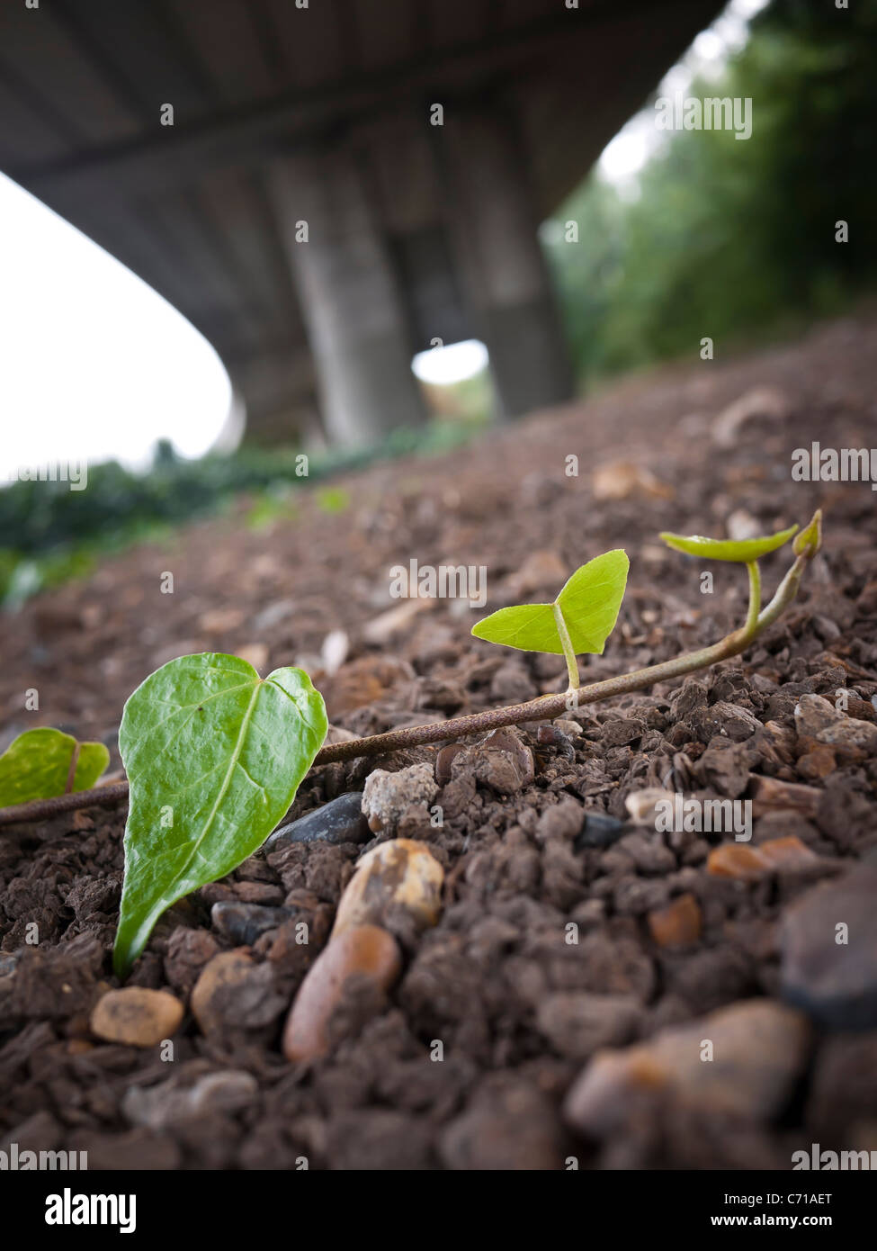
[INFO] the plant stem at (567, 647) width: 0.002 m
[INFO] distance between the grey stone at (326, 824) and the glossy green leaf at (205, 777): 0.026 m
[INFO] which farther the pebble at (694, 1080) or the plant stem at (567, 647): the plant stem
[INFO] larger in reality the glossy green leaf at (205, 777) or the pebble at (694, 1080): the glossy green leaf
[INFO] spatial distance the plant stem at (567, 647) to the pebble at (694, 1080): 0.081 m
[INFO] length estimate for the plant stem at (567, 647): 0.017 m
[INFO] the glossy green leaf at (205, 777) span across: 0.032 m
